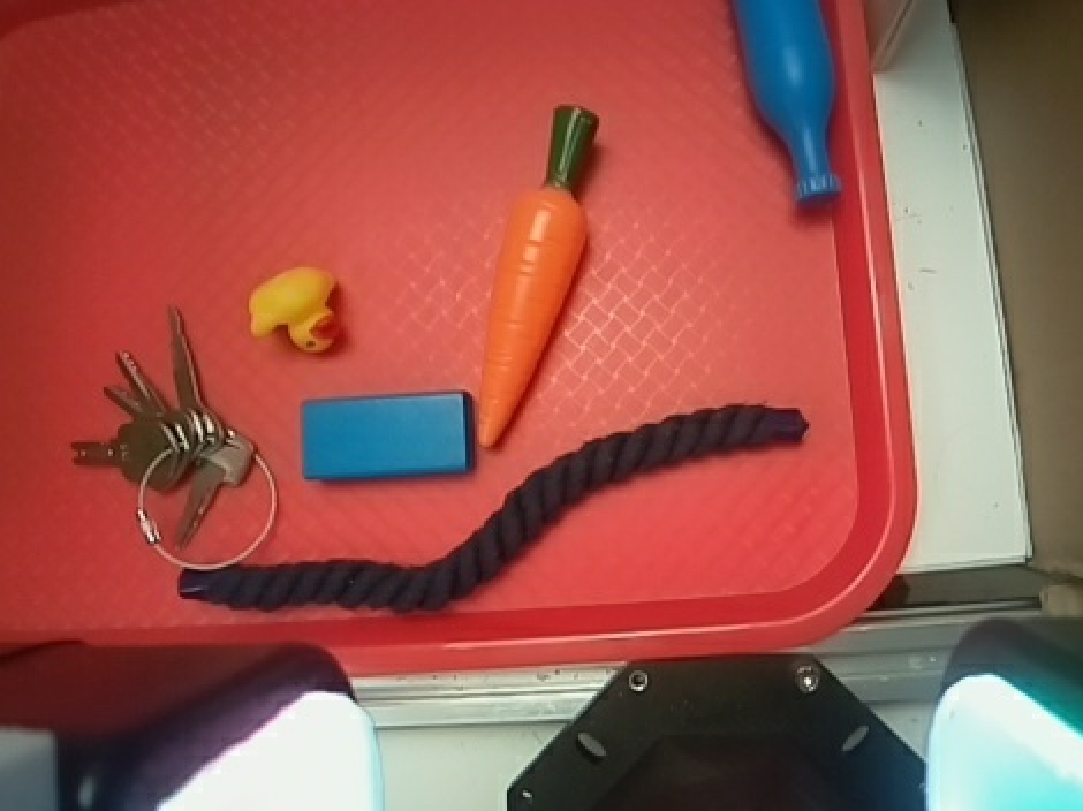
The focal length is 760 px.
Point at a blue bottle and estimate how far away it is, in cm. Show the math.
Pixel: (786, 47)
Edge pixels: (745, 72), (832, 52)
Apparent span = √((832 - 745)² + (72 - 52)²) = 89 px
True span ≈ 3.2 cm
Depth = focal length × true span / apparent span = 760 × 3.2 / 89 = 27.3 cm
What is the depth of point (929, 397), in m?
0.29
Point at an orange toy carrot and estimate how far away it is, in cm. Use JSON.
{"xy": [531, 279], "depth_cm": 27.2}
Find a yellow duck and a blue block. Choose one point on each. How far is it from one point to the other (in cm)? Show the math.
Yellow duck: pixel (293, 309), depth ≈ 26.8 cm
Blue block: pixel (388, 431), depth ≈ 27.5 cm
Gap in the image plane ≈ 5.4 cm
Depth gap = 27.5 - 26.8 = 0.7 cm
Total distance = √(gap in the image plane² + depth gap²) = √(5.4² + 0.7²) = 5.4 cm
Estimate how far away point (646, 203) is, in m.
0.29
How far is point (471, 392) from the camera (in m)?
0.29
